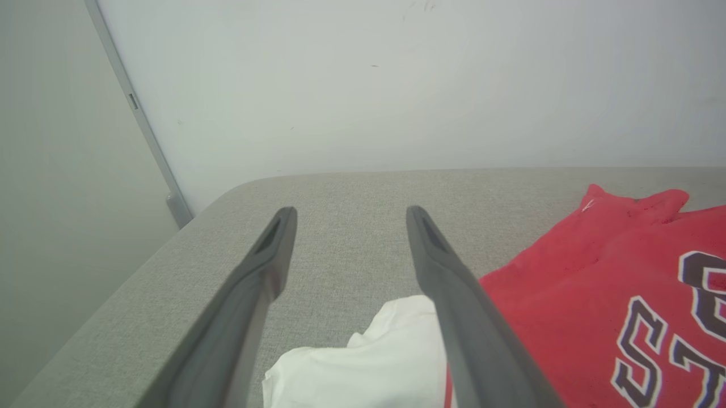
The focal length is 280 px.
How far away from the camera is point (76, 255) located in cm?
54.7

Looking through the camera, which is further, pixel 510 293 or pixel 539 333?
pixel 510 293

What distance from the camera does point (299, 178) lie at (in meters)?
0.514

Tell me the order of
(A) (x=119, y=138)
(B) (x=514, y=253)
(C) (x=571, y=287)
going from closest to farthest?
(C) (x=571, y=287), (B) (x=514, y=253), (A) (x=119, y=138)

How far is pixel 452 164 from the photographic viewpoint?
0.639 m

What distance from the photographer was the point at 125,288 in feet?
1.072

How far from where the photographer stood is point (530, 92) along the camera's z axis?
0.541 meters

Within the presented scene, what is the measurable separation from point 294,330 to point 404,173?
31.1 centimetres

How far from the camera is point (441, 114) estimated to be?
0.591 metres

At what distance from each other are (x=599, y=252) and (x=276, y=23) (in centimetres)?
63.8

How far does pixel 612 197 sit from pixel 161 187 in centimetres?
96.7

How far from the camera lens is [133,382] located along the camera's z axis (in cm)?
21.4

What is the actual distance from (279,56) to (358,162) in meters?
0.286

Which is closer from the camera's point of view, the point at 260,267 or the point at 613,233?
the point at 260,267

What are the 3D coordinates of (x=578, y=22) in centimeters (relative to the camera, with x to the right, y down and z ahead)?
(38.7, -30.5, 47.1)

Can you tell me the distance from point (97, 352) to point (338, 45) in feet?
1.918

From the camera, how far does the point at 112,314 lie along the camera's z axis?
288mm

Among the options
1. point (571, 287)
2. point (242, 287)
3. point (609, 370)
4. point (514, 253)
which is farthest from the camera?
point (514, 253)

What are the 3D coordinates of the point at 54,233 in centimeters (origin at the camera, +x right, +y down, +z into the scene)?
(-59.2, 7.7, 50.8)

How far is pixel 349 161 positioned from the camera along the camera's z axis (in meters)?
0.685

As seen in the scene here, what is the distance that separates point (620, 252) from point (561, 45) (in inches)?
18.04

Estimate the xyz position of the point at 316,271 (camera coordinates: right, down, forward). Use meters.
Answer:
(-0.045, 0.079, 0.286)

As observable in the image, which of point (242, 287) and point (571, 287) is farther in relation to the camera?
point (571, 287)
